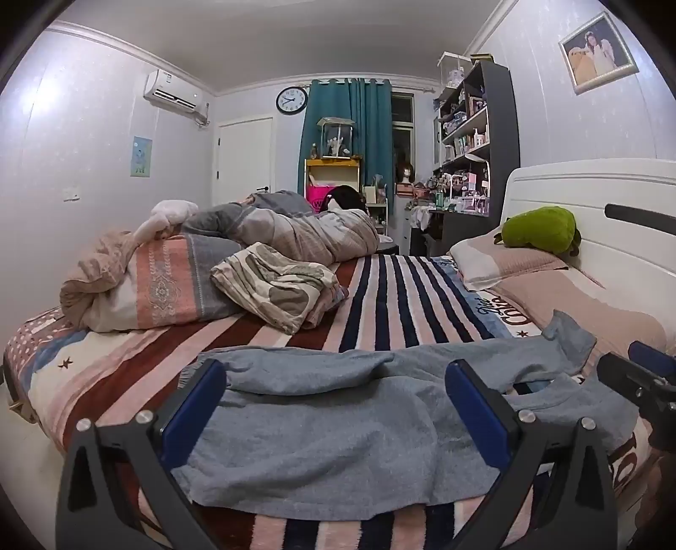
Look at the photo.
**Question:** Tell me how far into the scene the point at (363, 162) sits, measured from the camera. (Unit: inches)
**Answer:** 110.5 in

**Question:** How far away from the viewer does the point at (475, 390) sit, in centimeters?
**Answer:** 8.4 cm

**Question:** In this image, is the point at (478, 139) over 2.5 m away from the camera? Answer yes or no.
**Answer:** No

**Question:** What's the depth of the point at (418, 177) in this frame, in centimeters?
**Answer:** 289.0 cm

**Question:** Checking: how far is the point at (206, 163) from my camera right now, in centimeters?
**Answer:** 296.8 cm

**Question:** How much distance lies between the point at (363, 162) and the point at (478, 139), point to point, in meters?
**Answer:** 1.533 m

